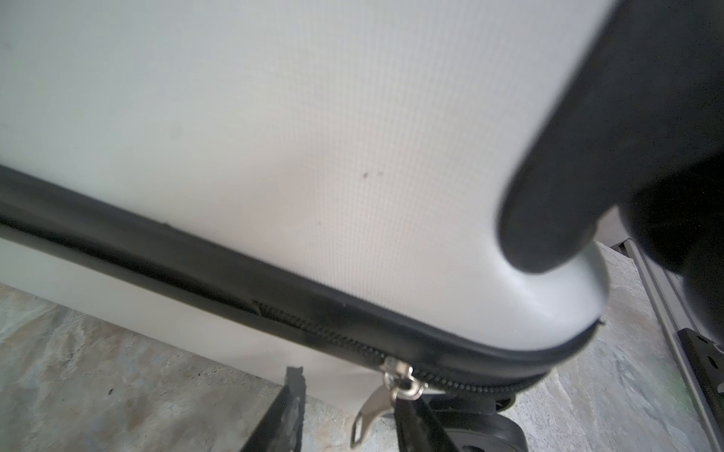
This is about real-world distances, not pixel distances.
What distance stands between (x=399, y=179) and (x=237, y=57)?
0.032m

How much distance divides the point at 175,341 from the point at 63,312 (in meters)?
0.087

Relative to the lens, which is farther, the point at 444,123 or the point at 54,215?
the point at 54,215

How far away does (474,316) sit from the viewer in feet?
0.204

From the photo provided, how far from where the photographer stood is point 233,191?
0.054 m

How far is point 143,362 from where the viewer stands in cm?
16.2

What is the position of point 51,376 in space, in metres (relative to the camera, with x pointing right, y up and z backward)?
(-0.175, -0.075, -0.147)

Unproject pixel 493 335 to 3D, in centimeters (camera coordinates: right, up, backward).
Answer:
(3.7, -2.3, -6.5)

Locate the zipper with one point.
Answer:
[313,332]

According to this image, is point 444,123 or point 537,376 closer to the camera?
point 444,123

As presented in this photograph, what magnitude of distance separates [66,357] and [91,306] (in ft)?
0.110

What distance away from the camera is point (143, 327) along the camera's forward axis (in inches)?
6.06

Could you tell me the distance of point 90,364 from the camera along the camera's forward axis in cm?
15.5

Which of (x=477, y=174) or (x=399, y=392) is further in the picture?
(x=399, y=392)

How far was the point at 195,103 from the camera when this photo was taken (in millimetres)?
45

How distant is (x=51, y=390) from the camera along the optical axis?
143 millimetres

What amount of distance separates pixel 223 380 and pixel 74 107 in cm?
16.3

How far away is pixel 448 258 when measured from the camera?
0.174ft
